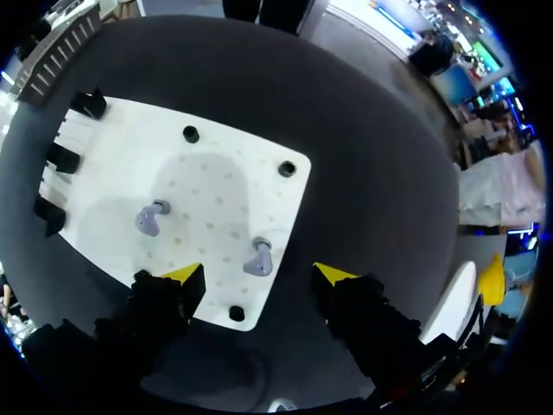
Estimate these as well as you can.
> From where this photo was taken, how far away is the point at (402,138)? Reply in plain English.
Close to 0.177 m.
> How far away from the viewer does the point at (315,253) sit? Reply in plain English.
0.146 m or so.
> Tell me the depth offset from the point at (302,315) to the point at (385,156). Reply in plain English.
Estimated 0.028 m.
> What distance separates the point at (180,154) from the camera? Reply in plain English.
I'd estimate 0.129 m.
